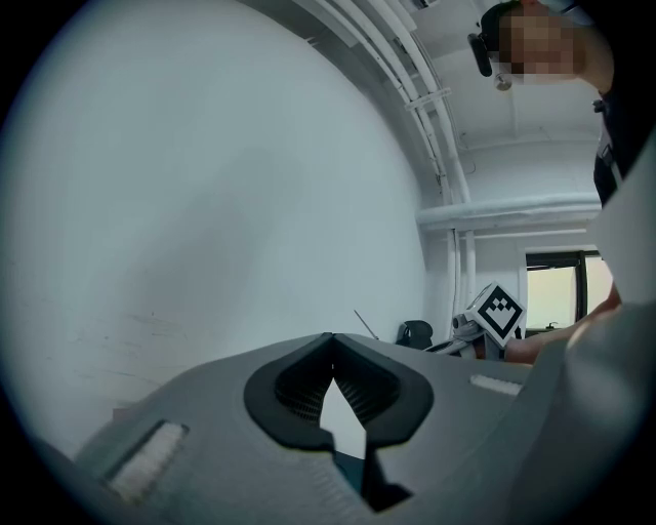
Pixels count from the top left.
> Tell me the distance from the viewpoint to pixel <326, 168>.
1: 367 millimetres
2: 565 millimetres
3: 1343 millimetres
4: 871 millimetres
2
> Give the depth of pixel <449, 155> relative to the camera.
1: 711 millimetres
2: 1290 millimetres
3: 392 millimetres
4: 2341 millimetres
2
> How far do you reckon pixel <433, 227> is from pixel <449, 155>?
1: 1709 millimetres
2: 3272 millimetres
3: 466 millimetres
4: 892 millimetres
4
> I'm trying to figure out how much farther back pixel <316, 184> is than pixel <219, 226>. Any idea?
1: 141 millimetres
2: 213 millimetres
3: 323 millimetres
2
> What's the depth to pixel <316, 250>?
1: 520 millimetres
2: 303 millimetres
1
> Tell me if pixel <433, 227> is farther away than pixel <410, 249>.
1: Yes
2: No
1
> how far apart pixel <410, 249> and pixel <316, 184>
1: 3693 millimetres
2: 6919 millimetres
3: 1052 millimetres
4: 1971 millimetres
3
